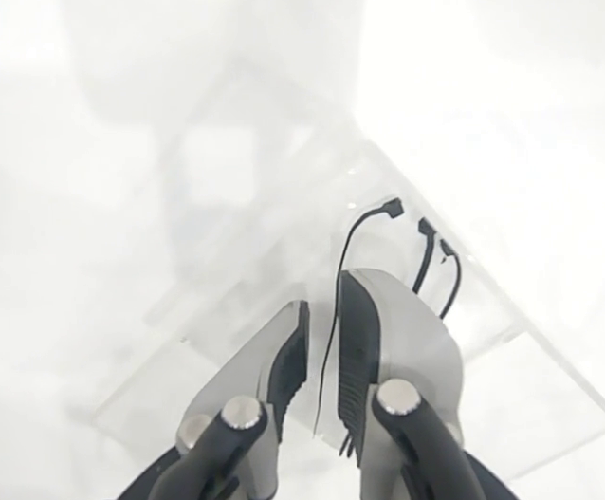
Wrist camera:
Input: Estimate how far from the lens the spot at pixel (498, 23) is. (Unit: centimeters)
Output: approximately 10.5 cm
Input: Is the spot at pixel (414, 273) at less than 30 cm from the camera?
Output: yes
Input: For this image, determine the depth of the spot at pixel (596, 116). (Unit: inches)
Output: approximately 4.4 in
